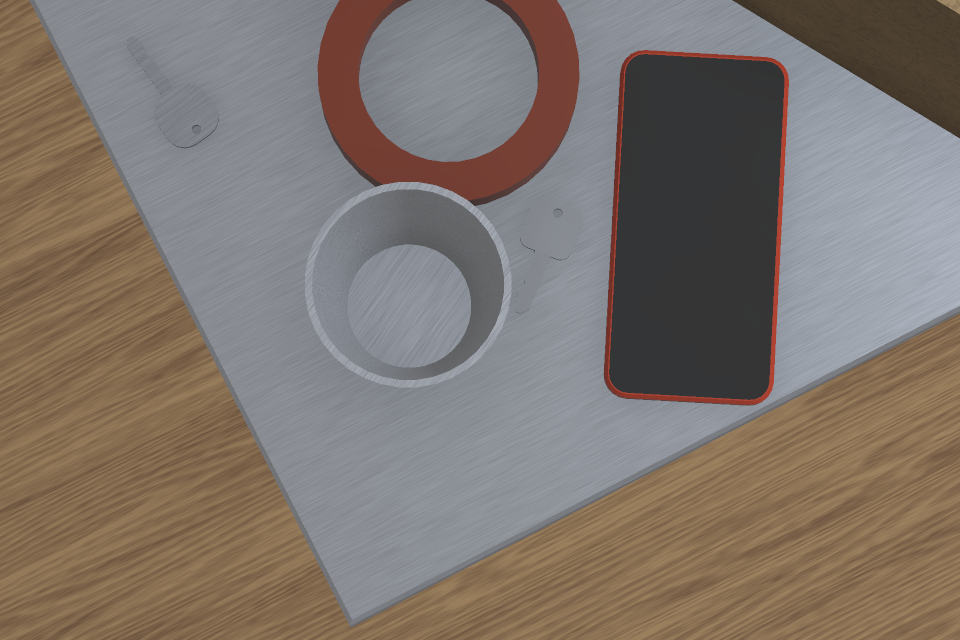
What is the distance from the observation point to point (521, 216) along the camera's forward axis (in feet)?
6.017

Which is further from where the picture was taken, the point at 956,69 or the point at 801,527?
the point at 801,527

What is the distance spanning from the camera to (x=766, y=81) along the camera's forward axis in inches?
72.14

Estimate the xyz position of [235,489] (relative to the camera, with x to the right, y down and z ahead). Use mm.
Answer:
(-144, 100, 2553)

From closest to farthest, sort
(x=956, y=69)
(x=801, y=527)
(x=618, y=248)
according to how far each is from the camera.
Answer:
(x=956, y=69) < (x=618, y=248) < (x=801, y=527)

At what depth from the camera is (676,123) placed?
6.005 feet

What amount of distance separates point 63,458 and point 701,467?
0.376 metres

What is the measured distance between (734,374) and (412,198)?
0.165 metres

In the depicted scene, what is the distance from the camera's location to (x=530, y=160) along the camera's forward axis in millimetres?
1812

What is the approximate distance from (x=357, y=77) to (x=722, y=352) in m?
0.192

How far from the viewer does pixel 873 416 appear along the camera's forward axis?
2.561 metres

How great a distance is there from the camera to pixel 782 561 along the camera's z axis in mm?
2552

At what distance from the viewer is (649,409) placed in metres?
1.827

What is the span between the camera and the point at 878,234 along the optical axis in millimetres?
1835

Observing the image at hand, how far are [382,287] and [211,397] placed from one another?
0.743 metres

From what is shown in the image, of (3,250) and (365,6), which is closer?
(365,6)

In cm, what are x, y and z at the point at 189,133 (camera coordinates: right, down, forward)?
(-12.3, -7.9, 183.3)
